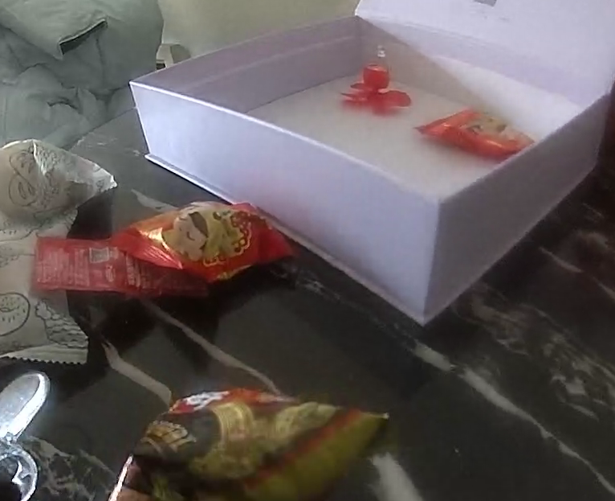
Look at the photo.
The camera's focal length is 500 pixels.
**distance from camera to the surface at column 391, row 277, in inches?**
Looks like 8.0 in.

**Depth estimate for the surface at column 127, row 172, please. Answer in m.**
Maybe 0.319 m.

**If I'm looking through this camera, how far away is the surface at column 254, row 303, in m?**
It's roughly 0.212 m from the lens.

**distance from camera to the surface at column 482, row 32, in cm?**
The depth is 33.7 cm.

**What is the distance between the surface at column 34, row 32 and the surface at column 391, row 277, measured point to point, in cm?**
About 77.5 cm, straight-line.

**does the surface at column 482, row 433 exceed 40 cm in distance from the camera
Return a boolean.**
False

